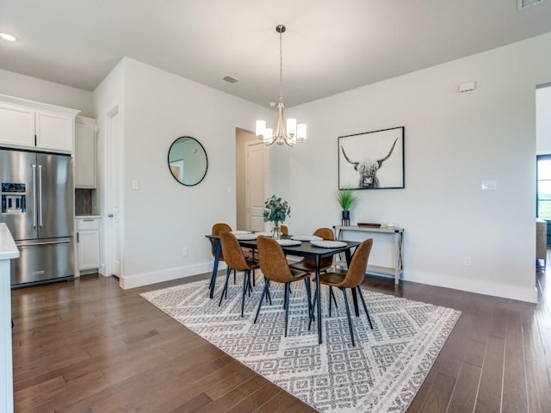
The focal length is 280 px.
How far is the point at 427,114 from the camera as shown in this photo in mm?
3791

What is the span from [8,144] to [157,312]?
2.98 m

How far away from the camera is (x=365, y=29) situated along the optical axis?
292 cm

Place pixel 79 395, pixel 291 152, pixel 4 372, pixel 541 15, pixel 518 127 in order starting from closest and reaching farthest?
pixel 4 372 → pixel 79 395 → pixel 541 15 → pixel 518 127 → pixel 291 152

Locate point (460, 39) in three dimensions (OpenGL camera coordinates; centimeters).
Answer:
(204, 185, -309)

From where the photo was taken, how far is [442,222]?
370cm

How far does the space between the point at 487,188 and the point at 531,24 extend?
5.63 ft

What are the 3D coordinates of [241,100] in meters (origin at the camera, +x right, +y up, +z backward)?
(-0.60, 1.87, -4.91)

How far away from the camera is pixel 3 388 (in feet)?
3.75

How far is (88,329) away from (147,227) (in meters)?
1.54

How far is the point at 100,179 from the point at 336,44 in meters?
3.93

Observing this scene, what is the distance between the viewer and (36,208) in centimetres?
369

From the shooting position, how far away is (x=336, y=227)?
439 cm

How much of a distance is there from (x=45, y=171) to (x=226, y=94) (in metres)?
2.84

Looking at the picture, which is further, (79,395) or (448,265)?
(448,265)

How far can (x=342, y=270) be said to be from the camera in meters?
4.46

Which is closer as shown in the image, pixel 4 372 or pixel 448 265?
pixel 4 372

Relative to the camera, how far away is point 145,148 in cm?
373

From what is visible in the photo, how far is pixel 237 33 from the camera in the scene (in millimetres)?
2979

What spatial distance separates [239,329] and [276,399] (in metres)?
0.91

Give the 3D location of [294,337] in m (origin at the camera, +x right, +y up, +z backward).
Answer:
(0.16, -1.07, -2.28)

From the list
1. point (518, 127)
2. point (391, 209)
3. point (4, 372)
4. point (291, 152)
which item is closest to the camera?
point (4, 372)

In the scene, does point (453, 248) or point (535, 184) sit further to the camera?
point (453, 248)
